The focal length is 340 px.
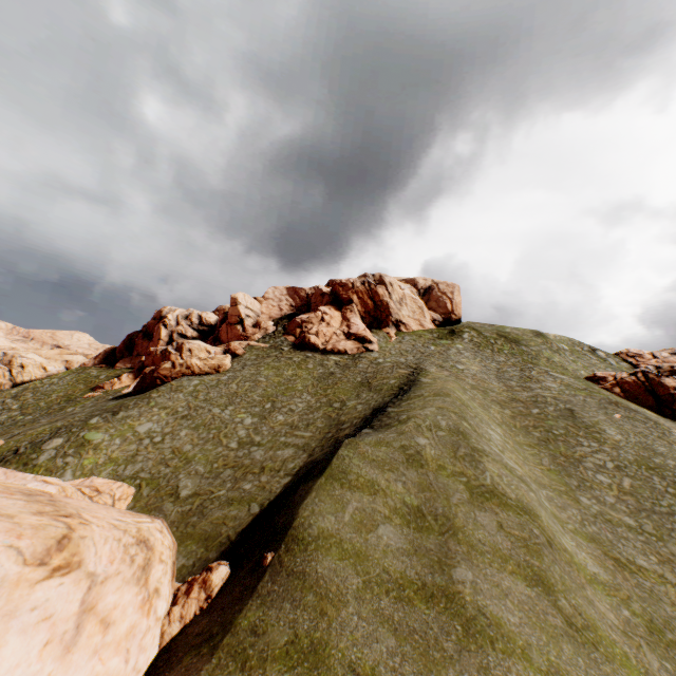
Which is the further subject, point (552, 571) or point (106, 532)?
point (552, 571)

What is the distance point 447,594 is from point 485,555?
280cm

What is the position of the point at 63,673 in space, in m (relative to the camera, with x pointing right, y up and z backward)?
(-6.73, -8.24, -8.30)

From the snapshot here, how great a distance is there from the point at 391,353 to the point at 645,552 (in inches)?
1317

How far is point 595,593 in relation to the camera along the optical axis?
13.1 m

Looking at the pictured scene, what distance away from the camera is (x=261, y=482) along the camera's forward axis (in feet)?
73.5

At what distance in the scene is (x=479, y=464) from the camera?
17688 millimetres

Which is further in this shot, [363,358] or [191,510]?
[363,358]

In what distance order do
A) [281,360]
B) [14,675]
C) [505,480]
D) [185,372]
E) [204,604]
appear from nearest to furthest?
[14,675]
[204,604]
[505,480]
[185,372]
[281,360]

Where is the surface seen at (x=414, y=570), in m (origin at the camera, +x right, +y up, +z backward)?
(2.64, -8.04, -11.67)

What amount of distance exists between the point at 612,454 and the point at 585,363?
33319 mm

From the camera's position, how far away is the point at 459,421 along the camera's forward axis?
70.6 feet

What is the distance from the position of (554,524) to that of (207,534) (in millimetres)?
17258

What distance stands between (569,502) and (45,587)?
2311 centimetres

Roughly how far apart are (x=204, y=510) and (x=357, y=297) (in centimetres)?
4262

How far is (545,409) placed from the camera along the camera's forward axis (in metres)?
32.5

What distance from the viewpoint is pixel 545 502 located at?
17.9 meters

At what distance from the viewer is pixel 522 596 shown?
37.3 feet

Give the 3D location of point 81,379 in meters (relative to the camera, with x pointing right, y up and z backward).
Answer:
(-40.19, -6.55, -53.03)

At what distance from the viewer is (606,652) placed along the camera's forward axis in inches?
421

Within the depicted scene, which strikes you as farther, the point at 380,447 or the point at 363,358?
the point at 363,358

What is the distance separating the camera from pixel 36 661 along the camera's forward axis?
7906mm

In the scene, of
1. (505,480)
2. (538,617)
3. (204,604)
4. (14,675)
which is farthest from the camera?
(505,480)
